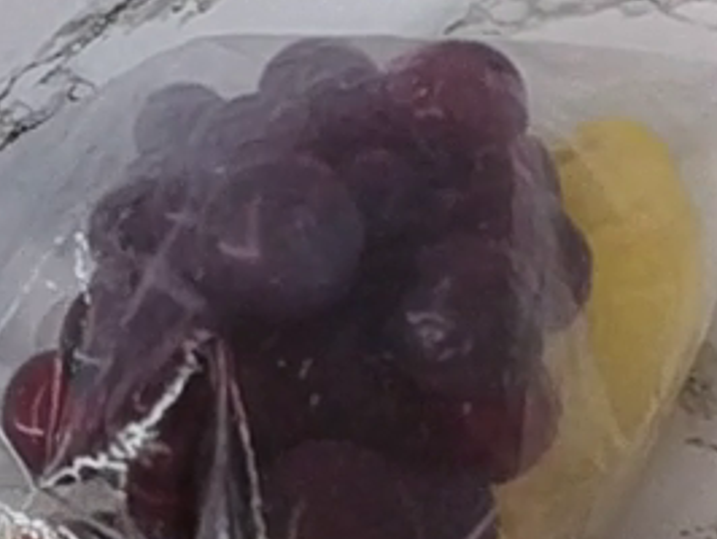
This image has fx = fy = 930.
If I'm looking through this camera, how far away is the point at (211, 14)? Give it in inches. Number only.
12.7
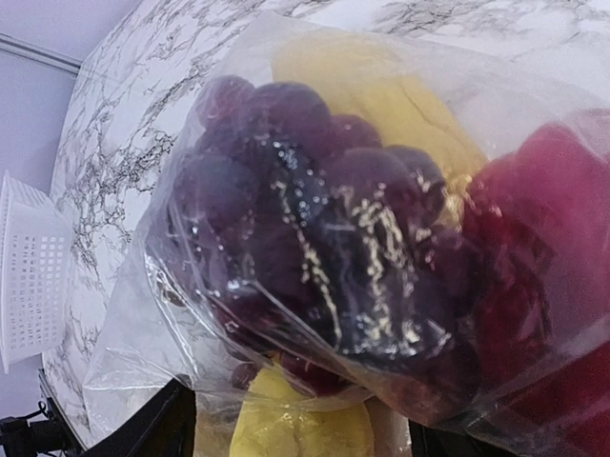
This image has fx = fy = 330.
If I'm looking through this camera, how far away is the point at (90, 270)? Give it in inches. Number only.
13.4
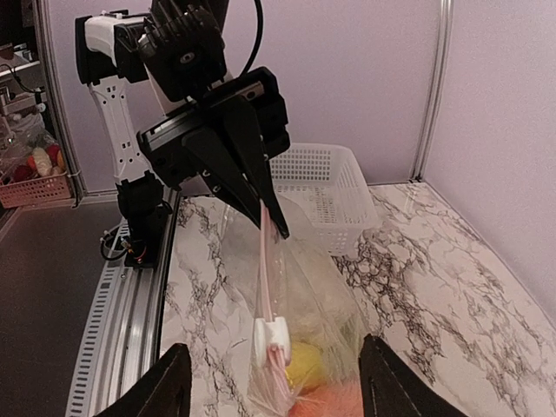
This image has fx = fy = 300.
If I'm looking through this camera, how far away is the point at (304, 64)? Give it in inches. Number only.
26.7
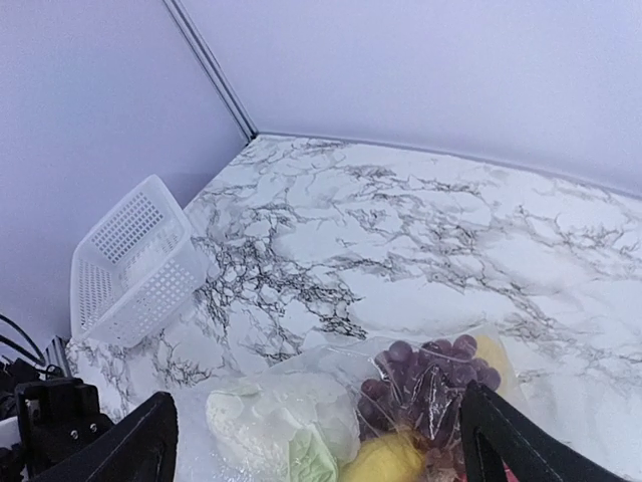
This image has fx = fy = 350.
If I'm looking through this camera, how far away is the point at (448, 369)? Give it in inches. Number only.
9.4
